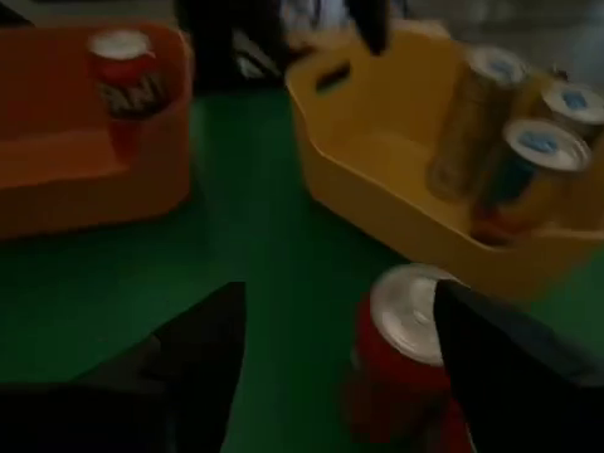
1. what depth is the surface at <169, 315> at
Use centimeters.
32.6
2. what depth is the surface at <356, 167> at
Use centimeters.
45.0
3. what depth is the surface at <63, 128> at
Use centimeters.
45.5
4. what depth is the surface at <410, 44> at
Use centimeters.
41.3
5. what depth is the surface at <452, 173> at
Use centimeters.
40.1
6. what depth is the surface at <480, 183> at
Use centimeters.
41.1
